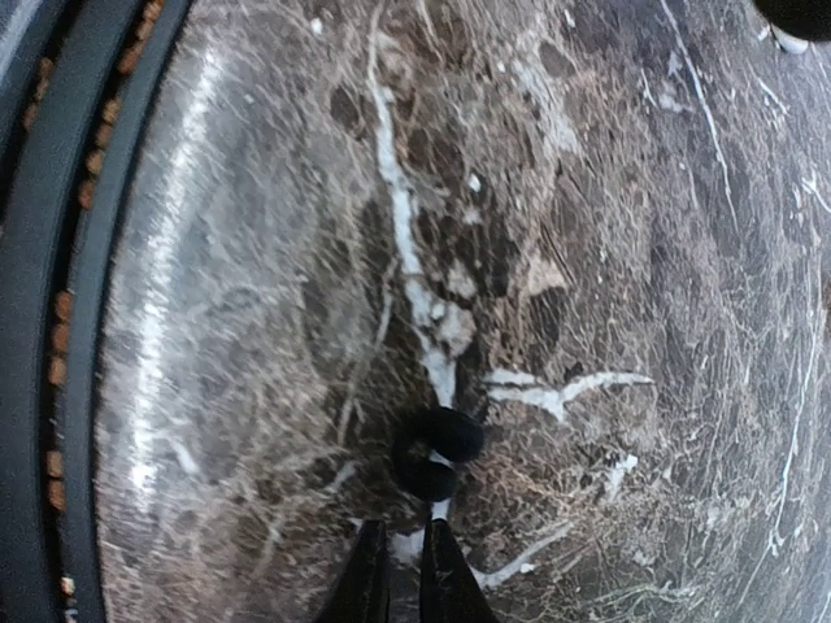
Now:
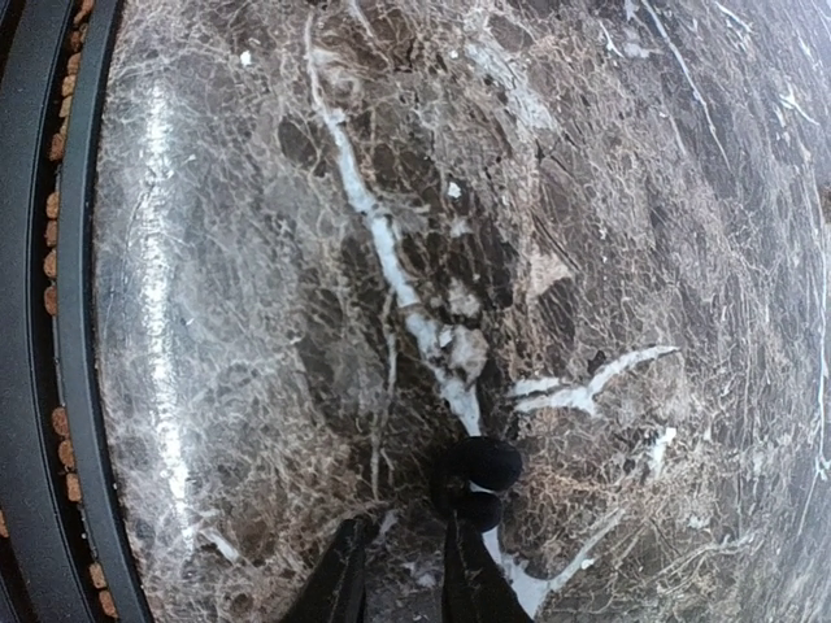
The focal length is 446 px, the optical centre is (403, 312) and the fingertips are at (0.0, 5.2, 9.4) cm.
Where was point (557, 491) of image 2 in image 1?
[512, 486]
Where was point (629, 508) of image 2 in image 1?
[577, 523]
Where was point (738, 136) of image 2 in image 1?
[751, 204]
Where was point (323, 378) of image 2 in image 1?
[319, 319]
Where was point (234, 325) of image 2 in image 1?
[250, 251]
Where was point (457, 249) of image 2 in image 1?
[466, 235]
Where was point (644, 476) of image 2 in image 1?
[598, 496]
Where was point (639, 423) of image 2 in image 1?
[603, 442]
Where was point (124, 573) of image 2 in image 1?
[81, 465]
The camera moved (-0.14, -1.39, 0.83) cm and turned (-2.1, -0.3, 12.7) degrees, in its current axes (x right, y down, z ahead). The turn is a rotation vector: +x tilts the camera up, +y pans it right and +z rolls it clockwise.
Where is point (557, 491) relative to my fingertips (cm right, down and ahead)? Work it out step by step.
In image 1: (512, 486)
Lens distortion: too large to triangulate
Depth ≈ 12.3 cm
Right of the camera ≈ 4.7 cm
Down from the camera ≈ 5.5 cm
Offset = (right, down, depth) - fingertips = (4.7, 5.5, 12.3) - (0.0, 5.2, 9.4) = (4.7, 0.3, 2.9) cm
If I closed now, would that point be between the fingertips? no
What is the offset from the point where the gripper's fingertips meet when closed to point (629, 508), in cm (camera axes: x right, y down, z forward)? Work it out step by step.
In image 1: (577, 523)
Lens distortion: too large to triangulate
Depth ≈ 13.1 cm
Right of the camera ≈ 7.9 cm
Down from the camera ≈ 6.8 cm
Offset = (right, down, depth) - fingertips = (7.9, 6.8, 13.1) - (0.0, 5.2, 9.4) = (7.9, 1.6, 3.7) cm
If I closed now, would that point be between the fingertips? no
